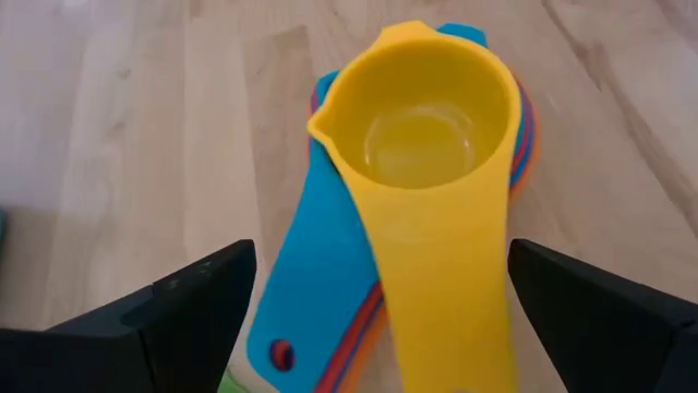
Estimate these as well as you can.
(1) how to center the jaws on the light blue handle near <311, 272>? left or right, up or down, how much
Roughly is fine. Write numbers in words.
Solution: twenty-three millimetres to the left; seven millimetres down
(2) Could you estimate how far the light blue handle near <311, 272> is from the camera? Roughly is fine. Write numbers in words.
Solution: one hundred sixteen millimetres
